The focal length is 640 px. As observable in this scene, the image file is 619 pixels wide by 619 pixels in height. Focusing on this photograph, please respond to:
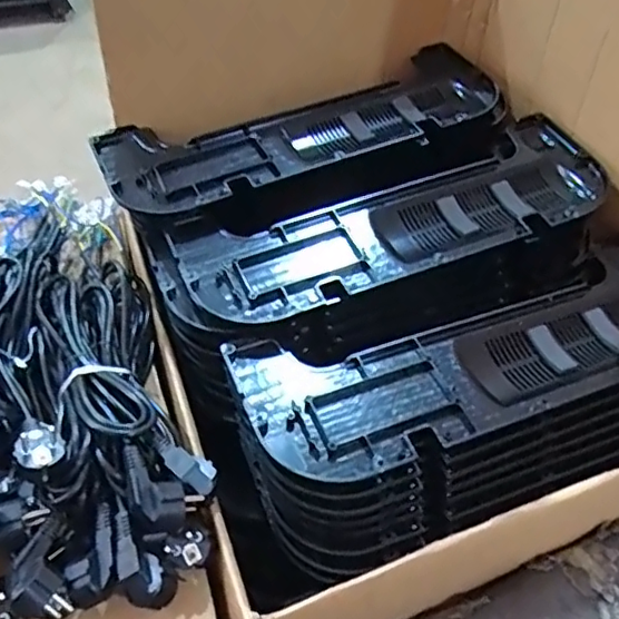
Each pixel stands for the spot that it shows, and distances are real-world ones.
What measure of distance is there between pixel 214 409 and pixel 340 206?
248 millimetres

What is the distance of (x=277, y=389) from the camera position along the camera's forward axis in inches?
22.45

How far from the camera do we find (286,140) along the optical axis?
2.407 ft

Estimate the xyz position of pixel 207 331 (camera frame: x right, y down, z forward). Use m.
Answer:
(-0.098, 0.021, 0.613)

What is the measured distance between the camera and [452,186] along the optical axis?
2.354ft

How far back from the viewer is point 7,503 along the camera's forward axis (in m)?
0.483

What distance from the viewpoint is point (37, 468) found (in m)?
0.476

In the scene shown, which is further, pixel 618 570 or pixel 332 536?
pixel 618 570

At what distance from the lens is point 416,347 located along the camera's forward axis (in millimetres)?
593

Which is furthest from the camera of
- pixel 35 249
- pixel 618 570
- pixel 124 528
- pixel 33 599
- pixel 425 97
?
pixel 425 97

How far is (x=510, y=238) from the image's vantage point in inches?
25.88

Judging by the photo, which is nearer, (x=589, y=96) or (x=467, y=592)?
(x=467, y=592)

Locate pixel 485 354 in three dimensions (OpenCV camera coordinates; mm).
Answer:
(165, 42, 598)

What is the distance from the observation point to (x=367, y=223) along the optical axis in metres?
0.677

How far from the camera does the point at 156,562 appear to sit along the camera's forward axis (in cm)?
46.7

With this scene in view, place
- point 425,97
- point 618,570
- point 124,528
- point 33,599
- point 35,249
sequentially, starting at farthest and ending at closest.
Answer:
point 425,97 > point 35,249 > point 618,570 > point 124,528 > point 33,599

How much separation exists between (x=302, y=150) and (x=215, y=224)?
13.8cm

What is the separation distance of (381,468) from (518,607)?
19.3cm

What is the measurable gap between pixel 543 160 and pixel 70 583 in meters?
0.640

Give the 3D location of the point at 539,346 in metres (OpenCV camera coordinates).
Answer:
(0.222, 0.036, 0.619)

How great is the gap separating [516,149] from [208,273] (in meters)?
0.392

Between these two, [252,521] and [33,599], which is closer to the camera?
[33,599]

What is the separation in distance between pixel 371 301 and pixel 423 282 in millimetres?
57
